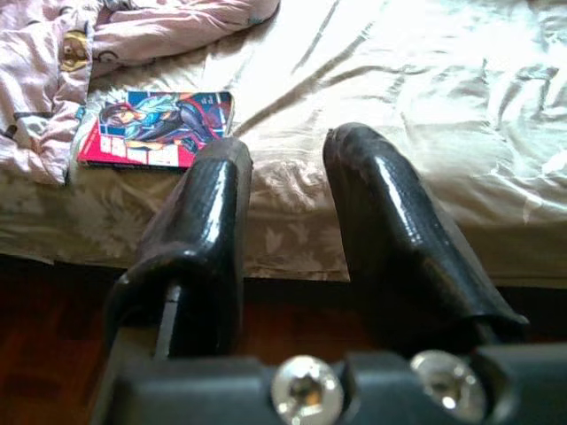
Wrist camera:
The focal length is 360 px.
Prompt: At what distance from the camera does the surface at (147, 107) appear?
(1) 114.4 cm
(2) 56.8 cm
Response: (2) 56.8 cm

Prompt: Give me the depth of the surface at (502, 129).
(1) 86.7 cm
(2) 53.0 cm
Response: (2) 53.0 cm

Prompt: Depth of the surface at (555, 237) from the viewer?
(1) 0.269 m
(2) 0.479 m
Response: (2) 0.479 m

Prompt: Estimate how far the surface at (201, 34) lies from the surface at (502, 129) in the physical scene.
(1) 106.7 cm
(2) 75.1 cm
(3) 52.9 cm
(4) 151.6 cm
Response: (3) 52.9 cm

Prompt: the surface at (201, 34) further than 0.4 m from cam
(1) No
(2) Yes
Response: (2) Yes

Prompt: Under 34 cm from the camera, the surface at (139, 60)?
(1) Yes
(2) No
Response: (2) No

